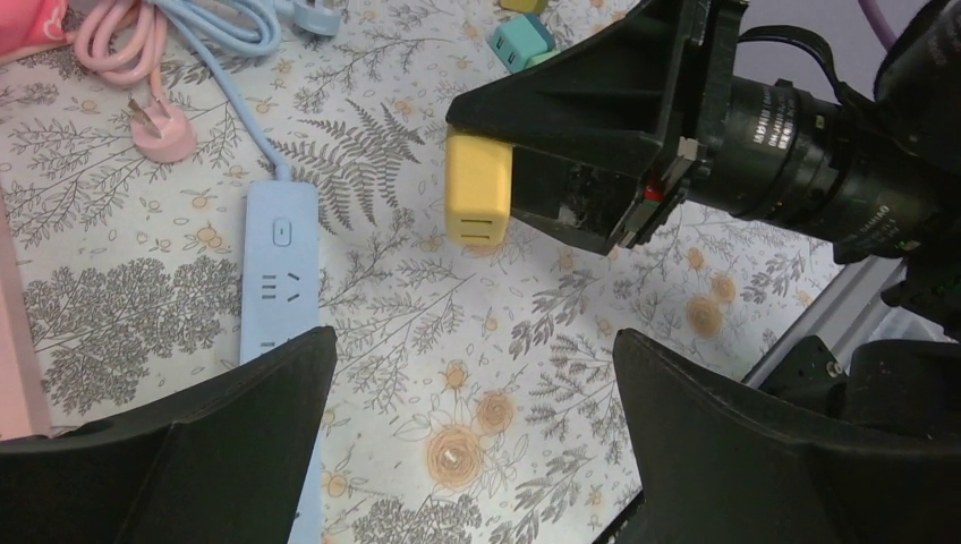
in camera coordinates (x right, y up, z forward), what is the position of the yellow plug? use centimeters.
(-0.2, 4.8, 19.1)
